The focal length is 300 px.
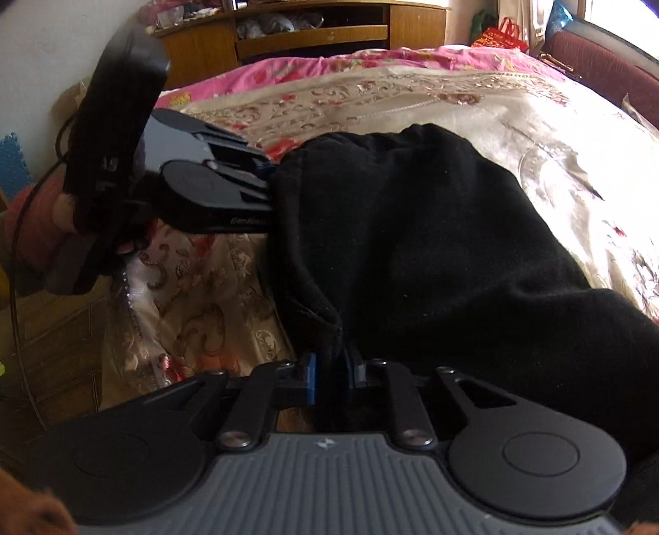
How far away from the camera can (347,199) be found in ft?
0.60

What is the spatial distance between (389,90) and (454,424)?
1.664ft

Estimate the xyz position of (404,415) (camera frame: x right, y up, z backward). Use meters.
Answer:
(0.018, -0.032, -0.064)

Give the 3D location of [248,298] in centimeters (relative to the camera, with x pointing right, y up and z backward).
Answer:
(-4.9, -1.6, -19.5)

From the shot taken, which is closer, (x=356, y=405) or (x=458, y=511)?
(x=458, y=511)

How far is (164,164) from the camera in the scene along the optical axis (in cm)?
13.7

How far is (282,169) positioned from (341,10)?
125.6cm

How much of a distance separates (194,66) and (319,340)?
1.09 metres

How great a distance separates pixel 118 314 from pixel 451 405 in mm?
226

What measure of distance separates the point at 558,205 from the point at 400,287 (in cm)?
23.4

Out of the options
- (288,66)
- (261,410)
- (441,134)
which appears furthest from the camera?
(288,66)

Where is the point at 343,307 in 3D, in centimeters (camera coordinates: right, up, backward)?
(0.9, -1.6, -15.0)

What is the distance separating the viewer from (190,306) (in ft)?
0.65

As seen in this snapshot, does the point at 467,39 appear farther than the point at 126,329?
Yes

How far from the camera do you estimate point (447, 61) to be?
0.61 m

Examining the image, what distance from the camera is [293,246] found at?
15.6cm

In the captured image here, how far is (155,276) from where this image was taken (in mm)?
211

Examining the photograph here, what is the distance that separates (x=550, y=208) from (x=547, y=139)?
0.17m

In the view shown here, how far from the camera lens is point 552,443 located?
44 mm

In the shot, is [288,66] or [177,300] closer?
[177,300]

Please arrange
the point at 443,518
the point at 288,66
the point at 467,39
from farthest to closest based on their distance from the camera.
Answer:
1. the point at 467,39
2. the point at 288,66
3. the point at 443,518

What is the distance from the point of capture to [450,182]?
199 mm

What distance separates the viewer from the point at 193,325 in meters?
0.19
